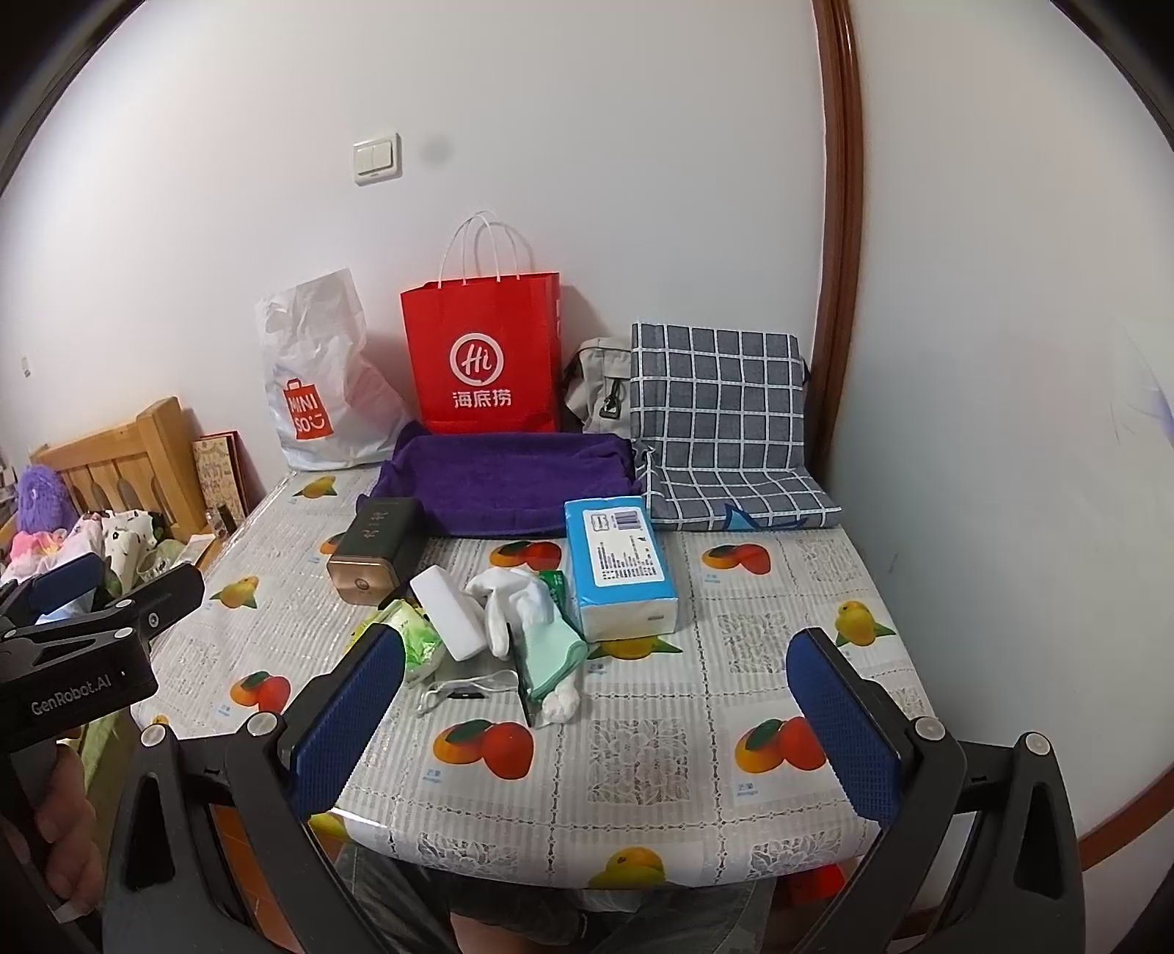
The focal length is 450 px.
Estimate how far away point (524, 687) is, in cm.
36.6
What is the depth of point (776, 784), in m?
0.286
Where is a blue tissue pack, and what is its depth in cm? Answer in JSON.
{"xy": [621, 562], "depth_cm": 42.6}
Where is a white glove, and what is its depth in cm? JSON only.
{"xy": [514, 599], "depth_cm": 41.5}
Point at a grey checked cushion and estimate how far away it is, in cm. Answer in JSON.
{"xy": [720, 412], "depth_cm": 63.5}
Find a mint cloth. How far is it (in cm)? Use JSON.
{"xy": [555, 650], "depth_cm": 38.5}
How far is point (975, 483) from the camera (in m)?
0.411
